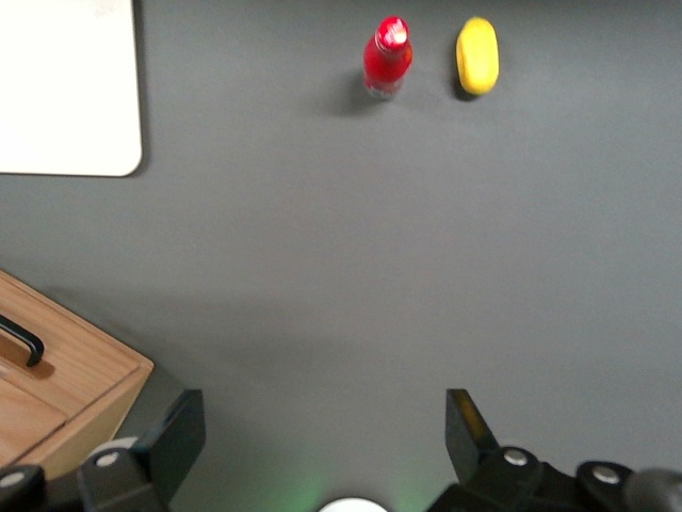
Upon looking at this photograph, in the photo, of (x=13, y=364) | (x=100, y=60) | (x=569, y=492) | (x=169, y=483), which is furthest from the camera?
(x=100, y=60)

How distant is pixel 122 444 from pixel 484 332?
56.6cm

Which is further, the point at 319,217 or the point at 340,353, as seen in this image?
the point at 340,353

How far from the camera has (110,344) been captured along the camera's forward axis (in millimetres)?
604

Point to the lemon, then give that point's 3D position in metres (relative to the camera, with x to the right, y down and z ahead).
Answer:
[476, 53], at (0.158, -0.244, 0.491)

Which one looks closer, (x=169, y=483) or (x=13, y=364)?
(x=169, y=483)

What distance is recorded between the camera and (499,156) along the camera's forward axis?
555 mm

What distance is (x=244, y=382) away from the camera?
0.630m

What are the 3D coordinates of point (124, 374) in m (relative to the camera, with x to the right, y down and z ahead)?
(-0.308, 0.164, 0.566)

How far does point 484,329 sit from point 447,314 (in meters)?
0.060

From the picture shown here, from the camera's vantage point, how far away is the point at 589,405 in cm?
62.3

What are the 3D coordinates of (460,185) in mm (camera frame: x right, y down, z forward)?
(158, -98, 564)

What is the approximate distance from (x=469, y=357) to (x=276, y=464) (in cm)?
35.0

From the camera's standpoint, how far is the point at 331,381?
24.63 inches

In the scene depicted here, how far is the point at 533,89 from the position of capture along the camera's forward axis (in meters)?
0.536

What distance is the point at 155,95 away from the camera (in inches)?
21.66

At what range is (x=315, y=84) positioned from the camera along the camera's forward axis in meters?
0.543

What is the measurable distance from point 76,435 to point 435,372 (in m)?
0.470
